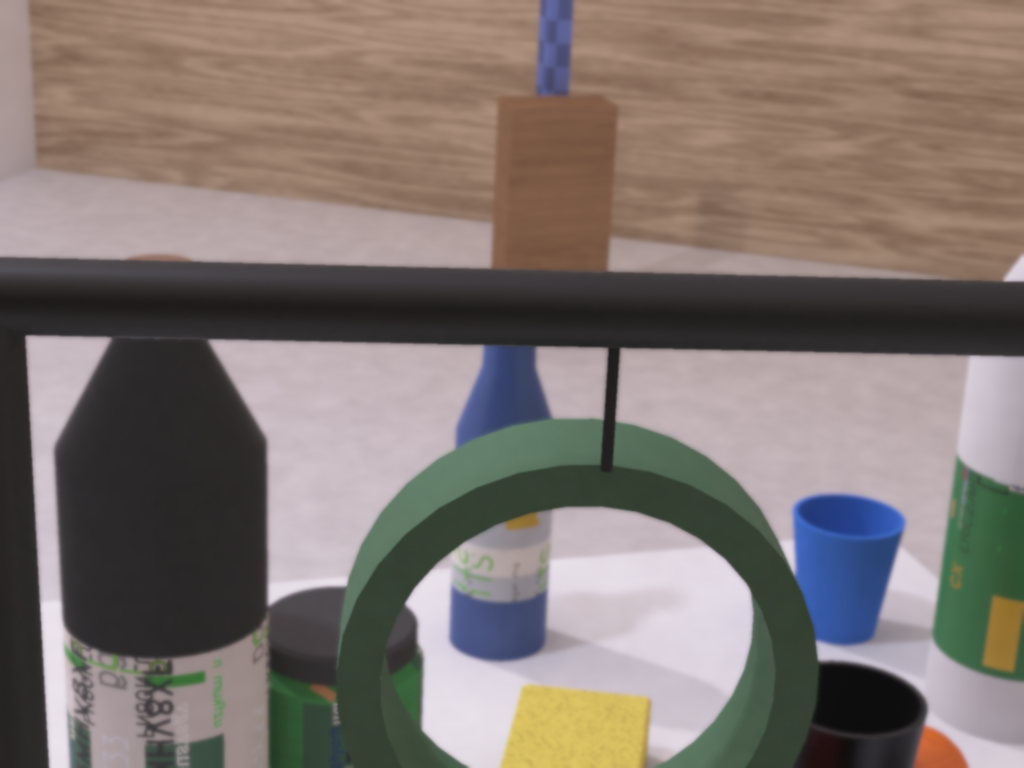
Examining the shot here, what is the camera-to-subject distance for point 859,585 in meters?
1.056

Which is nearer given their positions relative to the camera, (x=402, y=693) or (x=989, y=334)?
(x=989, y=334)

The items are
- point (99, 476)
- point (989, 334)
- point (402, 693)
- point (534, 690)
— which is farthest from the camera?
point (534, 690)

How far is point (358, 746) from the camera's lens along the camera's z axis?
1.095ft

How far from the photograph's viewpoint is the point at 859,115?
4187 mm

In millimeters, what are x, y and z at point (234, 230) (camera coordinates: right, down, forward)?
(-703, -389, 4380)

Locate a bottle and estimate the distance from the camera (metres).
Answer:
[164, 562], 0.696 metres

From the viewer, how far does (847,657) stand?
1062mm

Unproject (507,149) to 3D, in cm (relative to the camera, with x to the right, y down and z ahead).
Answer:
(-0.9, -47.7, 351.5)

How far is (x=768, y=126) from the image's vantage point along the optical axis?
4.262 m

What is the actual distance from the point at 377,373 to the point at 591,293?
10.217ft

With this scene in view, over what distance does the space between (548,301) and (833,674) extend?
0.569m

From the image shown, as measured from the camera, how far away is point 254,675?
74.3cm

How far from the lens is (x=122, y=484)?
0.685m

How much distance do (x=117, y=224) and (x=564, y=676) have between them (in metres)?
3.564

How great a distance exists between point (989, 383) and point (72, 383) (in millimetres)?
2589

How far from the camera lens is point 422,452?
3021 millimetres

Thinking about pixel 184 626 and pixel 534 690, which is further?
pixel 534 690
